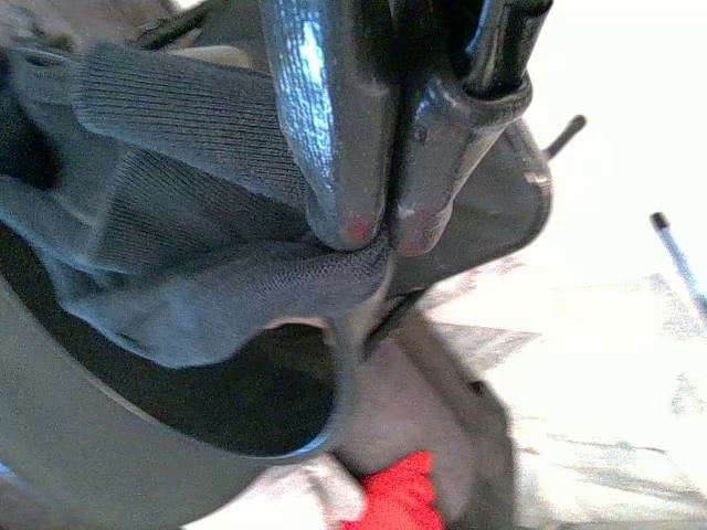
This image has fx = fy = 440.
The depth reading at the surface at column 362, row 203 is 73 millimeters.
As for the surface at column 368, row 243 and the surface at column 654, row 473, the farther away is the surface at column 654, row 473.
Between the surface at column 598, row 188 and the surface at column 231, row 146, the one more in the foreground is the surface at column 231, row 146.
